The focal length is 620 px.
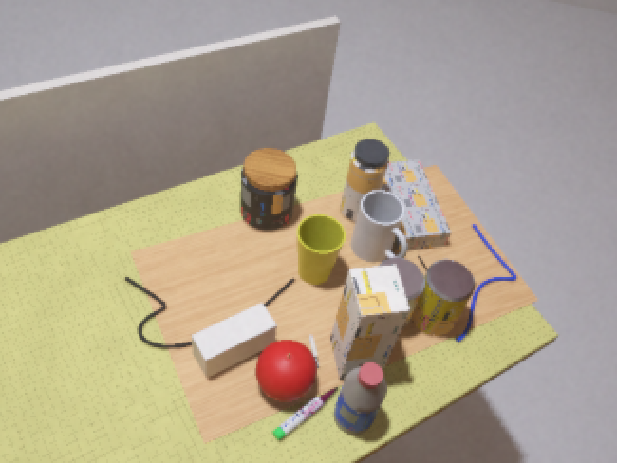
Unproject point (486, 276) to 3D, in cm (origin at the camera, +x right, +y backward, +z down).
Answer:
(30.7, -104.1, 7.6)

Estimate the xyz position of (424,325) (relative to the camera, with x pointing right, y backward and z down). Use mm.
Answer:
(180, -943, 144)

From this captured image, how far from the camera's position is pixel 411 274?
0.891 meters

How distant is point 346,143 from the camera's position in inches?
47.40

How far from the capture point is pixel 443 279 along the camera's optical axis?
89.1cm

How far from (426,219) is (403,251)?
0.357 feet

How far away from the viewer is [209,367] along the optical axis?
0.859 meters

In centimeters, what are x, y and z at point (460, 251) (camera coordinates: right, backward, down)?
(26.8, -106.8, 3.5)

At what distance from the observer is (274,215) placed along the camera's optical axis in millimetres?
1015

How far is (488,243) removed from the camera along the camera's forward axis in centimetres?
107.6

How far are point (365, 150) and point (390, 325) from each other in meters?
0.314

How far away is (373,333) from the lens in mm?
795

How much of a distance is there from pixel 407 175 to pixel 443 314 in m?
0.304

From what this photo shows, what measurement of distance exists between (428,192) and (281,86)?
41.3 cm

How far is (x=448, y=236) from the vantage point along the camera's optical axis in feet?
3.433

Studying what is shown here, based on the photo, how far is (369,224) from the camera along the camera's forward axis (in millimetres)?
965
